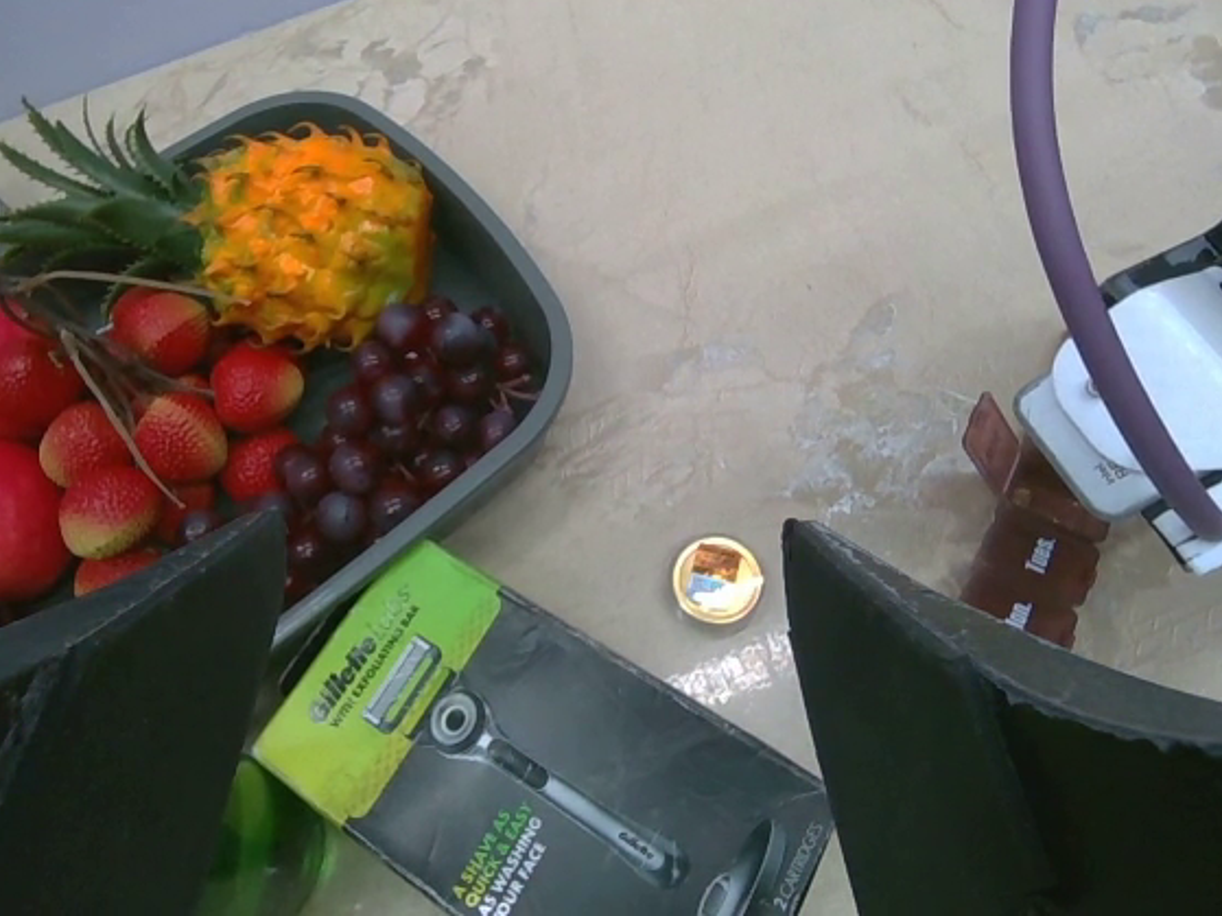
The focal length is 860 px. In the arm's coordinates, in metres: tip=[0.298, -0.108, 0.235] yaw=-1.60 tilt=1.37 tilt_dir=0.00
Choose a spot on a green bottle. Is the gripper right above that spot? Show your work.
Green bottle: pixel (274, 855)
Going straight down, the gripper lands at: (613, 711)
Gap right in the picture ≈ -0.113 m
Gap up in the picture ≈ -0.044 m
Picture right, in the arm's axes = (cos(yaw), sin(yaw)) = (cos(-1.60), sin(-1.60)) = (-0.029, -1.000)
Picture up, in the arm's axes = (-sin(yaw), cos(yaw)) = (1.000, -0.029)
Move = gap right × picture right + gap up × picture up = -0.113 × (-0.029, -1.000) + (-0.044) × (1.000, -0.029) = (-0.041, 0.114) m
New position = tip + move = (0.298, -0.108) + (-0.041, 0.114) = (0.257, 0.006) m
Length of the move = √((-0.041)² + 0.114²) = 0.121 m
Lined up (within 0.02 m)? 0.121 ≥ 0.02, so no
